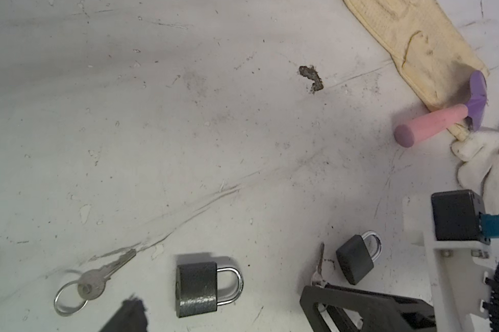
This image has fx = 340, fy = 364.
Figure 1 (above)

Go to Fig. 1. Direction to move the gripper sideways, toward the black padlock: right.
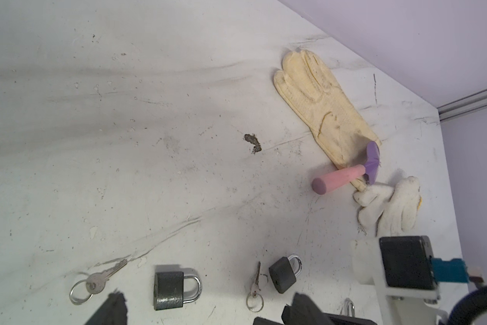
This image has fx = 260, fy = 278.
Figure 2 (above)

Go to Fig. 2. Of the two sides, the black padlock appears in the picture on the left.
